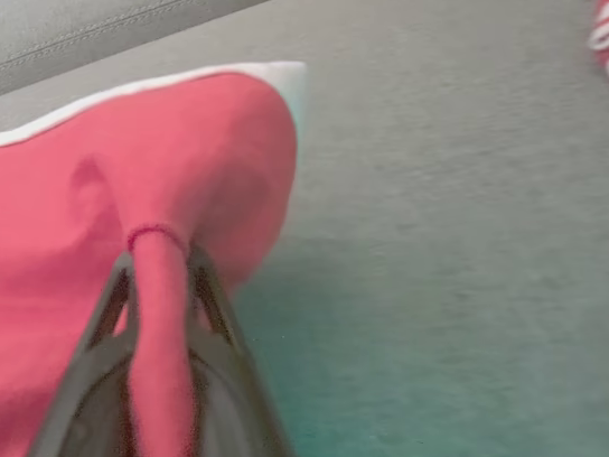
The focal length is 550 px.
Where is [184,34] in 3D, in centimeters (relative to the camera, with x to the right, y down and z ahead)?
(-7.1, -11.8, 32.5)

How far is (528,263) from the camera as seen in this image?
16.5 cm

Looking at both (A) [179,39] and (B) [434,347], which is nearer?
(B) [434,347]

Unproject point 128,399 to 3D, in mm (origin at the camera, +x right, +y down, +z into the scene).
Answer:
(-23, 23, 70)

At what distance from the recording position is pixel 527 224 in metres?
0.174

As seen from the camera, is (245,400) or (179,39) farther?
(179,39)

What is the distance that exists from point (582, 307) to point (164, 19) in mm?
429

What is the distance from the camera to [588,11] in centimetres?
24.9

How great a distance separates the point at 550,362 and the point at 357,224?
0.203 feet

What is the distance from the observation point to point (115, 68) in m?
0.306

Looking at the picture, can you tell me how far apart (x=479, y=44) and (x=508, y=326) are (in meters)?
0.135

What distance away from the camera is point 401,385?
14.5cm

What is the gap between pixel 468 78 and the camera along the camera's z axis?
8.93 inches

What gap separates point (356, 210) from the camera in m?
0.185

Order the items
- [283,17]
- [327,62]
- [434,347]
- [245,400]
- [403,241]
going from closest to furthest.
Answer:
1. [245,400]
2. [434,347]
3. [403,241]
4. [327,62]
5. [283,17]

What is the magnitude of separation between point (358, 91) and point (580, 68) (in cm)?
7.4

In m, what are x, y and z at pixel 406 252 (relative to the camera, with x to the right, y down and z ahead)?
(0.028, 0.007, 0.171)

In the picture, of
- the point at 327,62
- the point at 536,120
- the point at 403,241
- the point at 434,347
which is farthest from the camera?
the point at 327,62

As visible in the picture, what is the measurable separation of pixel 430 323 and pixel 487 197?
0.048m

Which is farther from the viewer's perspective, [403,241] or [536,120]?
[536,120]

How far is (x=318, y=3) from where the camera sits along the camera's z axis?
1.020 ft

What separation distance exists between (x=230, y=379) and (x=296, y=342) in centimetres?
8.4

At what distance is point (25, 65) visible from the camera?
0.469 metres
